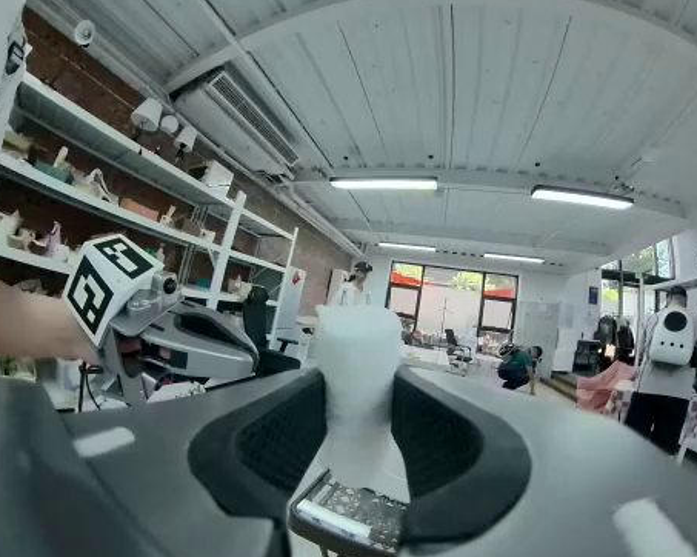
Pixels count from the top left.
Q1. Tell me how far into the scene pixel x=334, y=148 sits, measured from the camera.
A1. Maybe 2.386 metres.

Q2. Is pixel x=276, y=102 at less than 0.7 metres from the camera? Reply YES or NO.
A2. NO

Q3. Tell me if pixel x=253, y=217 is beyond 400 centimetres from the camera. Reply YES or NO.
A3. NO

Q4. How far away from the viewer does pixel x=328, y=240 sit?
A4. 4.810 metres from the camera.

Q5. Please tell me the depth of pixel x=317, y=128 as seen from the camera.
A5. 2.097 metres.

